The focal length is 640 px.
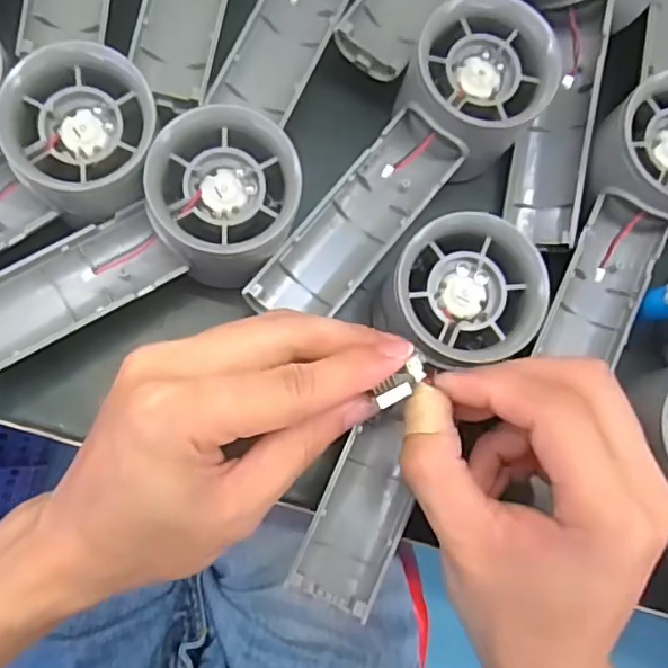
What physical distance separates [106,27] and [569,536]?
0.264 m

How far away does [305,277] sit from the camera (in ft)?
0.894

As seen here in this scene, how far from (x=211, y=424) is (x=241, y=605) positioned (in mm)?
241

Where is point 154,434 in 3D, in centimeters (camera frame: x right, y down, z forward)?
(-5.3, 3.0, 18.7)

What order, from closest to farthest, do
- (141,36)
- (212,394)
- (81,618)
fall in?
(212,394) → (141,36) → (81,618)

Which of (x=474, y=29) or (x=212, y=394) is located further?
(x=474, y=29)

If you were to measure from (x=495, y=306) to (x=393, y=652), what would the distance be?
25.5 cm

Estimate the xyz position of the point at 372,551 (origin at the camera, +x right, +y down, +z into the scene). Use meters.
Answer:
(0.015, 0.086, 0.250)

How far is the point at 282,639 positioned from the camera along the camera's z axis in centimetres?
38.0

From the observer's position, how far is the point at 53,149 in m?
0.242

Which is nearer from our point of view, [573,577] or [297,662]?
[573,577]

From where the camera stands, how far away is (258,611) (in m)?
0.392

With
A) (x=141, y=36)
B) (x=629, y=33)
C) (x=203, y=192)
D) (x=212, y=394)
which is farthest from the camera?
(x=629, y=33)

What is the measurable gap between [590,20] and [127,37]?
200 mm

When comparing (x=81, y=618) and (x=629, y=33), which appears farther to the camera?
(x=81, y=618)

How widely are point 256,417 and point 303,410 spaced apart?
16 mm

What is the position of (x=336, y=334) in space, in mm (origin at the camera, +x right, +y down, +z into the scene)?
(0, 0, 221)

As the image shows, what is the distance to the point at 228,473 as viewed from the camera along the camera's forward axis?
0.210 m

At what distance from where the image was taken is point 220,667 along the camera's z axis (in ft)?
1.230

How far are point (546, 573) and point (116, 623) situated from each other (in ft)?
0.966

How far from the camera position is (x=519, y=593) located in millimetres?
207

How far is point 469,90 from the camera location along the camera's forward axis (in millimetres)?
274

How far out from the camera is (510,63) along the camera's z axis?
0.904 feet
